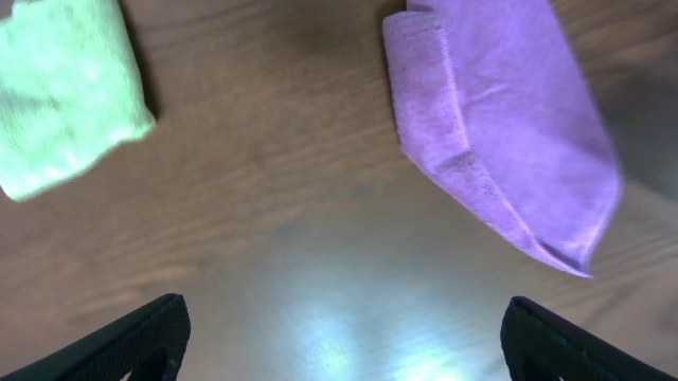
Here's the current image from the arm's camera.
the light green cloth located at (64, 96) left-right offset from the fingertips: left by 0.23 meters
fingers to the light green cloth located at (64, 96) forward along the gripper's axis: 0.22 meters
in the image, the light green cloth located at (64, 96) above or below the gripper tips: above
